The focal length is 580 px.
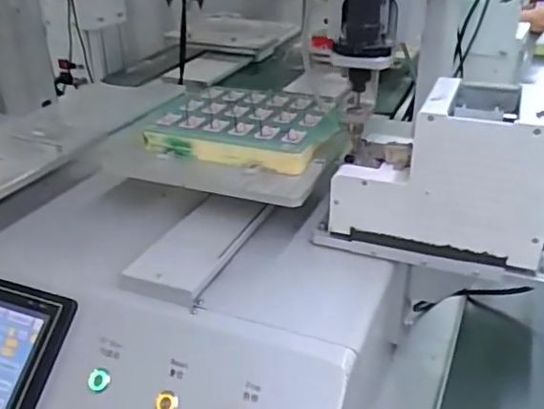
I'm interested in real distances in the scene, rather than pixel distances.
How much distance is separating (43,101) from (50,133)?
1.259 feet

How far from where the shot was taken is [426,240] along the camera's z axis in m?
0.56

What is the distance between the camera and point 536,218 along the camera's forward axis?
0.51 m

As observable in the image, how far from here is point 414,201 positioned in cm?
54.9

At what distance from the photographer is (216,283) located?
56.4 centimetres

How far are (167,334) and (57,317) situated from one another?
11.4cm

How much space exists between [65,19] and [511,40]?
981mm

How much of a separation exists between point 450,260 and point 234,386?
242mm

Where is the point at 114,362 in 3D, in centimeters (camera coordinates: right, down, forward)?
(-14.2, 14.2, 51.8)

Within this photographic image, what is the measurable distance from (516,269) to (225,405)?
0.30m

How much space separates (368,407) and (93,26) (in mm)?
1138

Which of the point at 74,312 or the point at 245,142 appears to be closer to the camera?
the point at 74,312

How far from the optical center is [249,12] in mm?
1585

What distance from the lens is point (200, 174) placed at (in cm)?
63.8

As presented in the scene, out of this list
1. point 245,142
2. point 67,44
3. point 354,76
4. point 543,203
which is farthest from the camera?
point 67,44

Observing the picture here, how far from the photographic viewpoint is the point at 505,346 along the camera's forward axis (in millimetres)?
594

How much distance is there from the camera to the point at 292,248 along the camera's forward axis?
62.0cm

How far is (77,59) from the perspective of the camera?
4.521ft

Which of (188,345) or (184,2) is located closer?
(188,345)

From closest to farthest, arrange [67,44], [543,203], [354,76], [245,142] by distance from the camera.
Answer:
[543,203] < [354,76] < [245,142] < [67,44]

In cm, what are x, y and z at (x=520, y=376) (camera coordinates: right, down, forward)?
(24.0, 16.7, 55.6)

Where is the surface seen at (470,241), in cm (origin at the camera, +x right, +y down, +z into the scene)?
(18.6, 3.5, 54.2)
